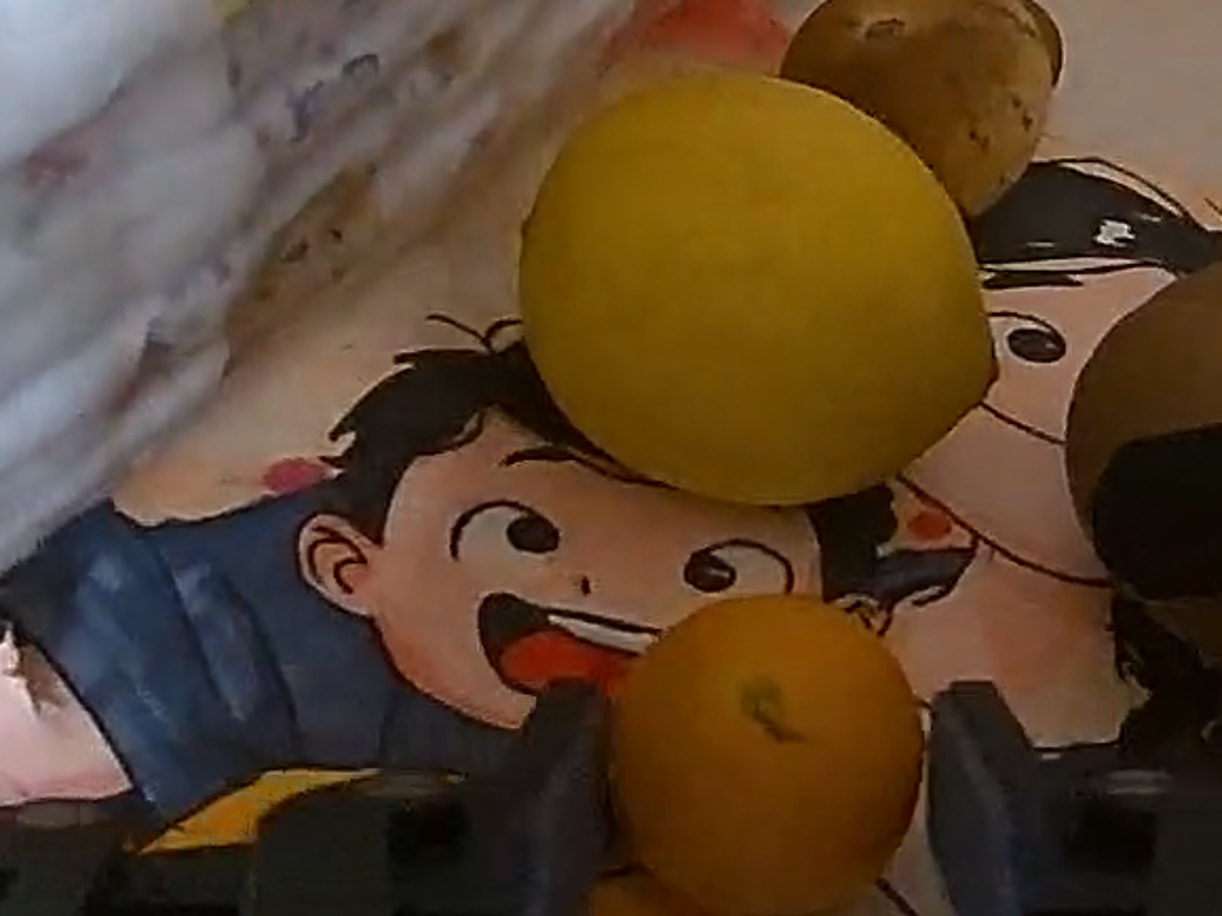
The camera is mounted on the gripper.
How wide is the yellow round fruit at (750, 277) where the fingers would close on it (centimetres)? Just the number.

5.6

Let me check the distance from the yellow round fruit at (750, 277) to the tan fruit at (948, 58). Measure in centimetres. Just the number.

8.7

depth from camera for the tan fruit at (948, 58)
Measure in centimetres. Just the number.

25.3

